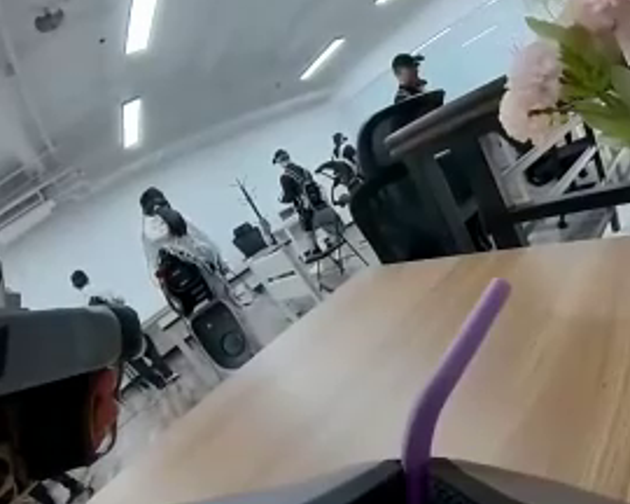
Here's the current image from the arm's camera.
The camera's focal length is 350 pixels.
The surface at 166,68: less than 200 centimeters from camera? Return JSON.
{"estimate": false}
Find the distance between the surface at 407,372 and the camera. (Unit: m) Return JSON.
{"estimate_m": 0.397}
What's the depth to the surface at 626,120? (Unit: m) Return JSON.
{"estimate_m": 0.160}
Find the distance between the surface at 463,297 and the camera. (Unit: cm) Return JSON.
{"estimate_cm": 48.0}
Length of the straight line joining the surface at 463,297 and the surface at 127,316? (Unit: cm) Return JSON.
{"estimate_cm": 44.6}
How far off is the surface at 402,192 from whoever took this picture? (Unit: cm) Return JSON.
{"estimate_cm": 92.4}
